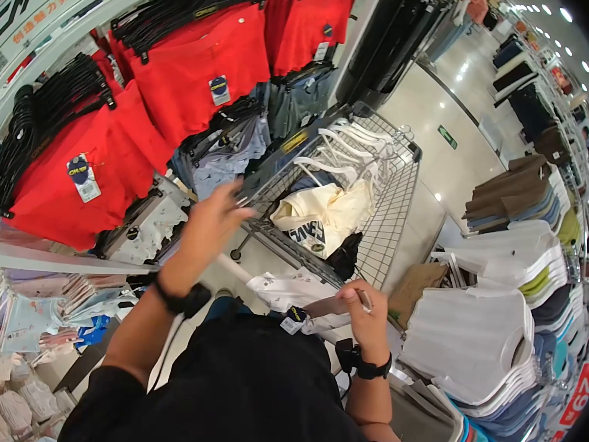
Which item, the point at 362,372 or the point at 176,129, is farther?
the point at 176,129

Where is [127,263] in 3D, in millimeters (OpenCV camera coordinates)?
(-556, 145, 638)

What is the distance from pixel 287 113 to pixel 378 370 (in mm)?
842

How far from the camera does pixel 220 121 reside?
1.871 feet

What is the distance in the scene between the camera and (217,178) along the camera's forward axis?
75.2cm

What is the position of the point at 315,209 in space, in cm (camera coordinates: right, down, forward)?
(8.0, -4.5, 88.0)

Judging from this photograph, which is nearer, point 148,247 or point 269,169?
point 148,247

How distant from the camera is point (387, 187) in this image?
106.8cm

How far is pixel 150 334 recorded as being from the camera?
273mm

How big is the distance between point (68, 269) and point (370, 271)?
3.312ft

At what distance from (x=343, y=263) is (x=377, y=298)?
0.57 m

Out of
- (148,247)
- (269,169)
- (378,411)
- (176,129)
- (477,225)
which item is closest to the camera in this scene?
(378,411)

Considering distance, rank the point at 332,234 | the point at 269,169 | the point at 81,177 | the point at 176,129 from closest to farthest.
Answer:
1. the point at 81,177
2. the point at 176,129
3. the point at 332,234
4. the point at 269,169

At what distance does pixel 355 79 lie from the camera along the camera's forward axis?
1.44 m

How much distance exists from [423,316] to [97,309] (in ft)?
4.59

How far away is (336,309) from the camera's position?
14.10 inches

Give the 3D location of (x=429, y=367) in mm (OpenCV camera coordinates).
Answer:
(620, 645, 773)

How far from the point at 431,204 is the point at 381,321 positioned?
5.592 ft

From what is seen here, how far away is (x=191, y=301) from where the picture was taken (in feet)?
1.10

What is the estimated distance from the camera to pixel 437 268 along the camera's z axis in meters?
1.21

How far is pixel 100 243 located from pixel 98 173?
0.32 metres

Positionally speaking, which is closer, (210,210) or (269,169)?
(210,210)

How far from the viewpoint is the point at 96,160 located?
0.27 metres
